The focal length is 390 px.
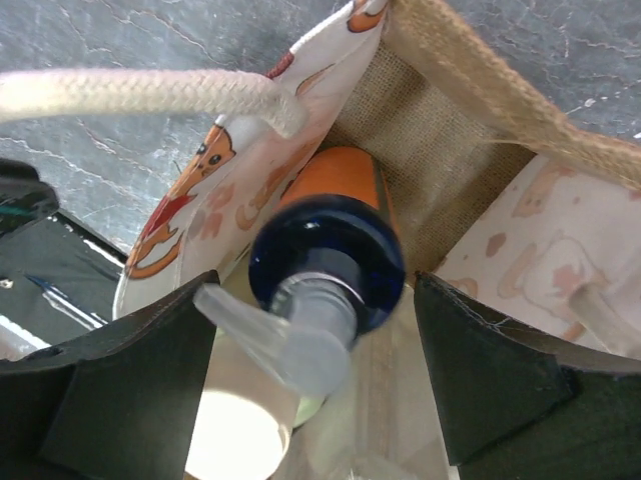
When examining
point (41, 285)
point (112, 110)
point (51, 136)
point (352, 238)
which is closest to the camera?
point (112, 110)

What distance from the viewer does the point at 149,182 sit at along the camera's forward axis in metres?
0.275

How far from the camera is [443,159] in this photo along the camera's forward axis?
0.803 ft

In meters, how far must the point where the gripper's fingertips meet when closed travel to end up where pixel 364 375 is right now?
0.053

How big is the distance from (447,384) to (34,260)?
1.076ft

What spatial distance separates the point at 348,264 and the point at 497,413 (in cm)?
5.8

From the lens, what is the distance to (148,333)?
89 millimetres

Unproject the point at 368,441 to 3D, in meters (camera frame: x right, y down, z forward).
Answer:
(0.017, 0.071, 0.138)

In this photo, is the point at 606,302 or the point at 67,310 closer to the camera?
the point at 606,302

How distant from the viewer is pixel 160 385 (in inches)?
3.72

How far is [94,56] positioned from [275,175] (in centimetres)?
15.6

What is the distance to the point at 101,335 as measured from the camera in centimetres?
8.8

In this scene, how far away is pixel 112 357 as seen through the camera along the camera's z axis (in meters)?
0.074

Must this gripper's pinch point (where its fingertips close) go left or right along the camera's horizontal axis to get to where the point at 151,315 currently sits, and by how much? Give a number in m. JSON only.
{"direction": "left", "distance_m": 0.042}

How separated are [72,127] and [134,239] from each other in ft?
0.286

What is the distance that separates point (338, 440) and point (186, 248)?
0.093 metres

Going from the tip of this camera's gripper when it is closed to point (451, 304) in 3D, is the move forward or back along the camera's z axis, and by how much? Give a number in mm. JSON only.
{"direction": "back", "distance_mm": 39}

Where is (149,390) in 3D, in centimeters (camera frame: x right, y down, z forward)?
(-3.9, 3.4, 8.9)

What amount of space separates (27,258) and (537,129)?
356mm

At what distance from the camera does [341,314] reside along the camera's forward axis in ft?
0.350

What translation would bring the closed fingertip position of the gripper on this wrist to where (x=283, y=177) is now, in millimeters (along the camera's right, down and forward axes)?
(-18, -51, 63)

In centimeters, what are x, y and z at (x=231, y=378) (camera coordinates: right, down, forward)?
(-3.1, 4.9, 13.8)

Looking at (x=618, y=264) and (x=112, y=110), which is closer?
(x=112, y=110)

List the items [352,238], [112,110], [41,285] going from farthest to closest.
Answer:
1. [41,285]
2. [352,238]
3. [112,110]

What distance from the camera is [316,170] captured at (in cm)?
19.2

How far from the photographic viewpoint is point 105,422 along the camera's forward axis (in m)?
0.071

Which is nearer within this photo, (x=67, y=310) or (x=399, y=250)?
(x=399, y=250)
